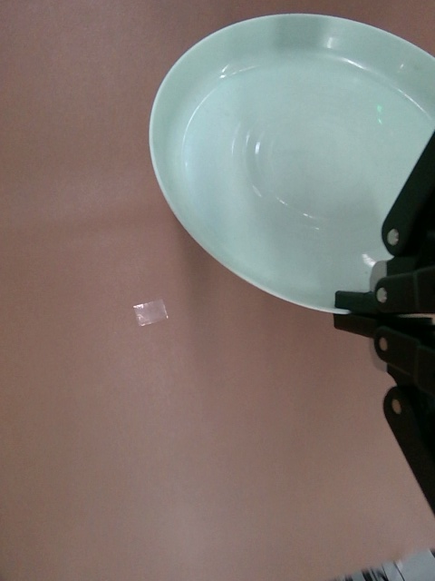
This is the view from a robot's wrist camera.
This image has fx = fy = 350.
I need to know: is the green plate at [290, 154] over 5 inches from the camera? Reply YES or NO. YES
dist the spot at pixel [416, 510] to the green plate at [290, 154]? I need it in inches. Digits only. 30.1
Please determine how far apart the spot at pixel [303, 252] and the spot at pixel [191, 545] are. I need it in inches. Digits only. 21.9
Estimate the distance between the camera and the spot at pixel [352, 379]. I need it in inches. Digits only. 18.0
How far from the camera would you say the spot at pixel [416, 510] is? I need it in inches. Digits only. 25.9
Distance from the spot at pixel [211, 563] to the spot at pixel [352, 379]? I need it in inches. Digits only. 15.8
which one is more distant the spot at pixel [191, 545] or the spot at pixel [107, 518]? spot at pixel [191, 545]
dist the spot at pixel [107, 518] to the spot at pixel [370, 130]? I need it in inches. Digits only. 21.2
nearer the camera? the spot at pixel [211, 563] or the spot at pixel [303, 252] spot at pixel [303, 252]
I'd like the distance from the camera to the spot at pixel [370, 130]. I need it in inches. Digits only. 7.2
